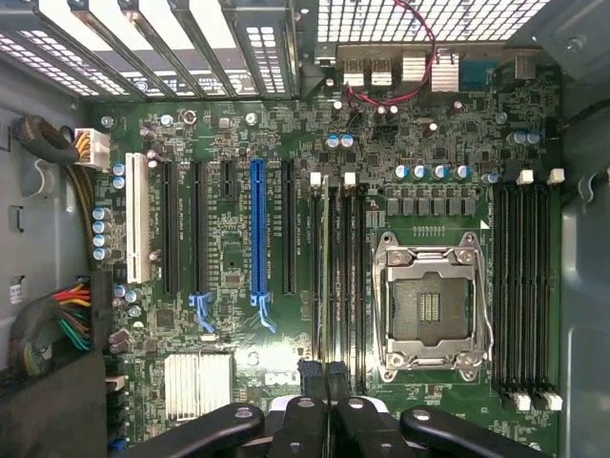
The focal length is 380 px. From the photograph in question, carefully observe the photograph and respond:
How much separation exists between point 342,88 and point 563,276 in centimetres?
20.2

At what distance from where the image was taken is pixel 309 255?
0.261 metres

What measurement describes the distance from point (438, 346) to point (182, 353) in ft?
0.585

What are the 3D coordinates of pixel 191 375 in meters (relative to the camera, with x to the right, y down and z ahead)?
(-0.077, 0.096, 0.254)

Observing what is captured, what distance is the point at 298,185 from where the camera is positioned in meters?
0.260

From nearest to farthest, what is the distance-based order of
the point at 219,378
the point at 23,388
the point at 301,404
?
the point at 301,404 < the point at 23,388 < the point at 219,378

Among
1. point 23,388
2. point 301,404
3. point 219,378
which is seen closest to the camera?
point 301,404

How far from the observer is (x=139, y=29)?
0.545 ft

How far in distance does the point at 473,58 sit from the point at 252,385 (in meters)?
0.264

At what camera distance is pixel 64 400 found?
20.2 centimetres

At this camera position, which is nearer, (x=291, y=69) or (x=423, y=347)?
(x=291, y=69)

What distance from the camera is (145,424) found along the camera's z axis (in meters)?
0.265

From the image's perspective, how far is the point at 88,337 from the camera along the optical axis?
0.240 meters

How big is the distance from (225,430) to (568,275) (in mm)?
264

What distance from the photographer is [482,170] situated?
258 mm

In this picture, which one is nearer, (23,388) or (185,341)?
(23,388)

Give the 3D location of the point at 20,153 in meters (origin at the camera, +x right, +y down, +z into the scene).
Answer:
(-0.158, -0.045, 0.206)

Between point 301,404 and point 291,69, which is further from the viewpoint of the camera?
point 291,69

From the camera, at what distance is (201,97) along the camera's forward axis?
25.6 centimetres

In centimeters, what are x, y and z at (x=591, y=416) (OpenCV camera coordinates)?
(18.2, 11.6, 23.6)

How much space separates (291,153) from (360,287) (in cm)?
10.5

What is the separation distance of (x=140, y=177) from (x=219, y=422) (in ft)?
0.668

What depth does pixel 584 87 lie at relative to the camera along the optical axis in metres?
0.232
